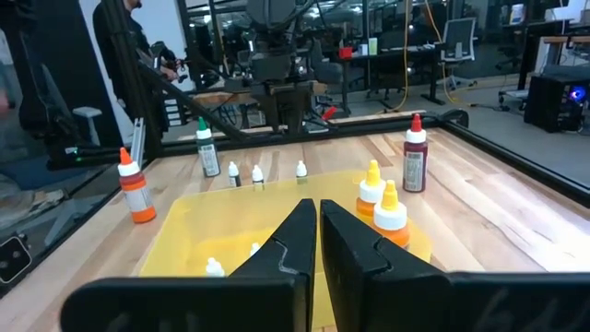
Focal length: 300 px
Prompt: Depth reading at the maroon-topped bottle at (415, 144), in metres? Just the number.
Response: 0.444

Prompt: Estimate the physical length of the maroon-topped bottle at (415, 144) from the picture. Give it in metres. Just the number.
Response: 0.120

Prompt: Need to know the nearer one: the orange-topped bottle at (371, 187) or the orange-tipped bottle at (390, 208).
Response: orange-tipped bottle

